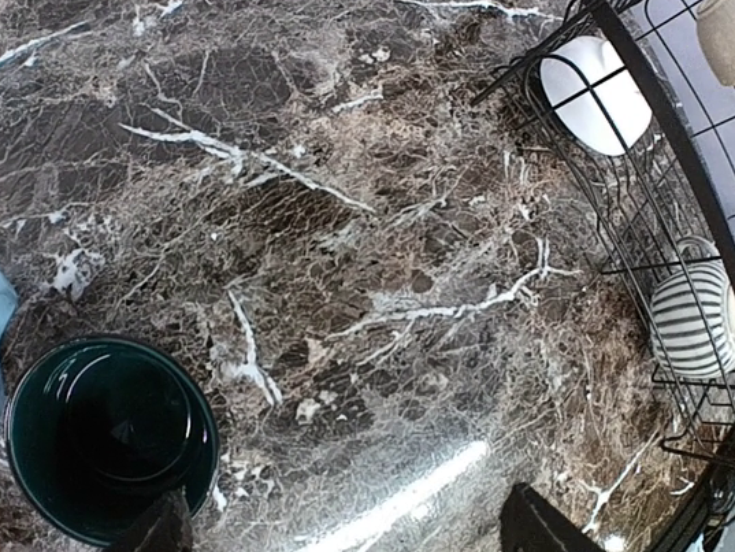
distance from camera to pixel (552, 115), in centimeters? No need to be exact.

The depth is 39 cm.

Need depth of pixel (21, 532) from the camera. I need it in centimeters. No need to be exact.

19 cm from the camera.

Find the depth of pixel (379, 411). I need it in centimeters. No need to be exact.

It's roughly 29 cm from the lens.

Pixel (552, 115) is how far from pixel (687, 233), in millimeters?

Roughly 238 mm.

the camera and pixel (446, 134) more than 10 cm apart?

Yes.

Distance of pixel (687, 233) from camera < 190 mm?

No.

